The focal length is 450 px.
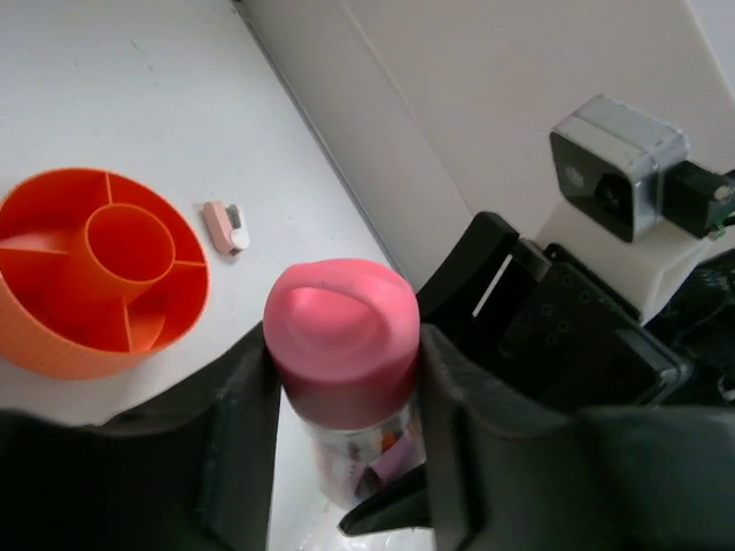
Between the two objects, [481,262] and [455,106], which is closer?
[481,262]

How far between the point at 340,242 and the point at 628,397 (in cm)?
59.9

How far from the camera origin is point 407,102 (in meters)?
0.779

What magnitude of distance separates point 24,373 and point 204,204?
25.2 cm

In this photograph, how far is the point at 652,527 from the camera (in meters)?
0.031

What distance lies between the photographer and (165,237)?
1.096ft

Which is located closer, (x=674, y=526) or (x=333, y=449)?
(x=674, y=526)

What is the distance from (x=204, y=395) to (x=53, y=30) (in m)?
0.564

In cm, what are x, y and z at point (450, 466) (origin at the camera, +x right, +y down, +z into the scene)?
(1.5, 3.5, 8.5)

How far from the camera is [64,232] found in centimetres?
36.1

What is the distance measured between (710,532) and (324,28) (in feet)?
2.950

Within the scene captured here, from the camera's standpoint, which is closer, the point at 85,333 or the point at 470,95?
the point at 85,333

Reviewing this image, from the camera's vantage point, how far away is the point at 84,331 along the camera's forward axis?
1.119 feet

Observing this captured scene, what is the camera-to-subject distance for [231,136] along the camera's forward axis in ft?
2.027

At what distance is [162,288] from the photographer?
0.386m

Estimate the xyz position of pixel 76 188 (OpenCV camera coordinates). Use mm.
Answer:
(-223, -71, 337)

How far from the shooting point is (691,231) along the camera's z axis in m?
0.151
